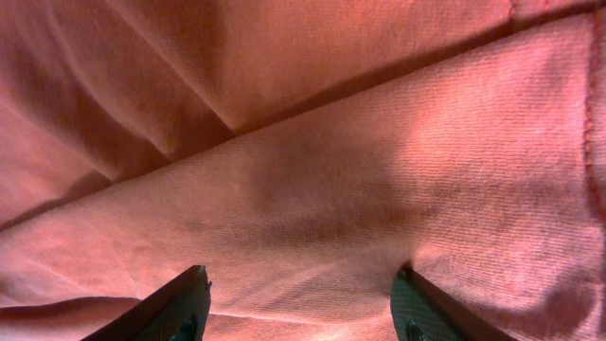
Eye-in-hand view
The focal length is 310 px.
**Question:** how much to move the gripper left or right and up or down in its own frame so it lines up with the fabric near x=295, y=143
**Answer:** Left 1 millimeter, up 41 millimeters

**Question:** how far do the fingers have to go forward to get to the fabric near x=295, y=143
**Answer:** Around 12 millimeters

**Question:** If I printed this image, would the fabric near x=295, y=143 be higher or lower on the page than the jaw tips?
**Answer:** Higher

